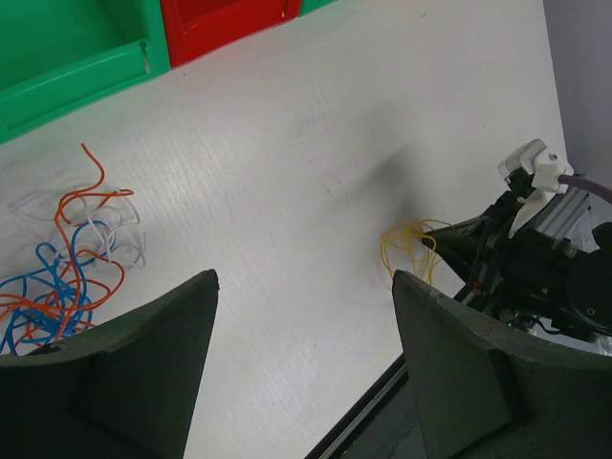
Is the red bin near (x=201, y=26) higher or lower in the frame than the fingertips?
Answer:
higher
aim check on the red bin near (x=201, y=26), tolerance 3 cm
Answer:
no
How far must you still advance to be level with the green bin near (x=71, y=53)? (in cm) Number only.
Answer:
16.6
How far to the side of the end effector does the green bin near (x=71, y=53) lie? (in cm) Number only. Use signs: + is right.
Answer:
-15.5
